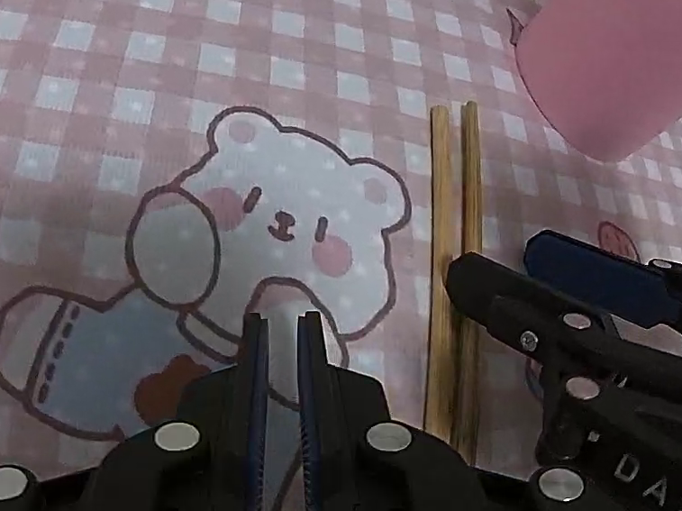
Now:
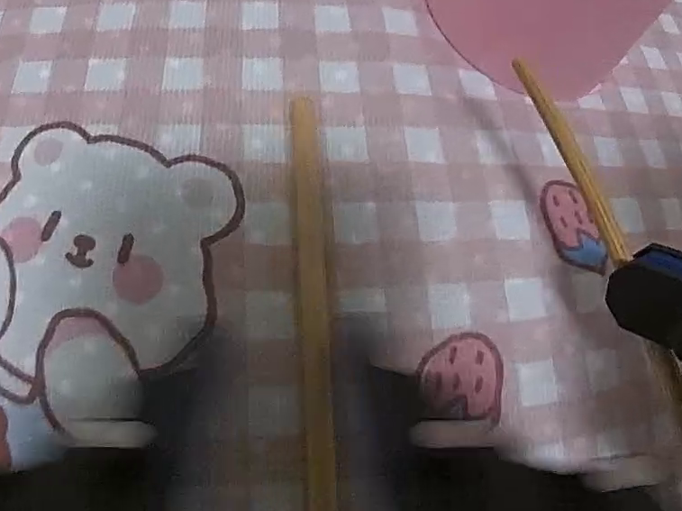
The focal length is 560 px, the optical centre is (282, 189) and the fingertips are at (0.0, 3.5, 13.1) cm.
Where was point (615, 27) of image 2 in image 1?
[657, 115]
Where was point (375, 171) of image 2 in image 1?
[496, 195]
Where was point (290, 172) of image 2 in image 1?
[439, 186]
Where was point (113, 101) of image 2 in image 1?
[296, 98]
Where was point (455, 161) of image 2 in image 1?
[545, 196]
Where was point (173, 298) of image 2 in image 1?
[360, 276]
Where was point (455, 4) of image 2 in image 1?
[544, 74]
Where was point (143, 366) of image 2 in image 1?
[340, 331]
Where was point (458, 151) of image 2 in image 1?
[547, 189]
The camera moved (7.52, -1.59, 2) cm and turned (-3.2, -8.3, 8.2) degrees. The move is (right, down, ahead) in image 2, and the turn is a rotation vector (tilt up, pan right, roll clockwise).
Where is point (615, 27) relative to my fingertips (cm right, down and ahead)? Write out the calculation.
Same point in image 1: (657, 115)
Lens distortion: too large to triangulate
Depth by eye ≈ 14.2 cm
Right of the camera ≈ 10.1 cm
Down from the camera ≈ -4.9 cm
From the fingertips = (right, down, depth) − fingertips = (10.1, -4.9, 14.2) − (0.0, 3.5, 13.1) = (10.1, -8.4, 1.1) cm
If I closed now, would that point be between the fingertips? no
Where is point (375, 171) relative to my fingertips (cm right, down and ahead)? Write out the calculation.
Same point in image 1: (496, 195)
Lens distortion: small
Corrected for the turn = (496, 195) rotated by (3.2, 8.3, -8.2) degrees = (592, 124)
Parallax in x = 592 − 375 = 217 px
Pixels from centre = 592 − 282 = 310 px
Depth = (focal length × move right − pixels from centre × move ahead) / parallax = (560 × 7.52 − 310 × 2) / 217 = (4211.2 − 620) / 217 = 3591.2 / 217 = 16.5 cm
Right of the camera = (x − centre x) × depth / focal length = (375 − 282) × 16.5 / 560 = 2.7 cm
Down from the camera = (y − centre y) × depth / focal length = (171 − 189) × 16.5 / 560 = -0.5 cm
From the fingertips = (right, down, depth) − fingertips = (2.7, -0.5, 16.5) − (0.0, 3.5, 13.1) = (2.7, -4.0, 3.4) cm
If I closed now, would that point be between the fingertips? no
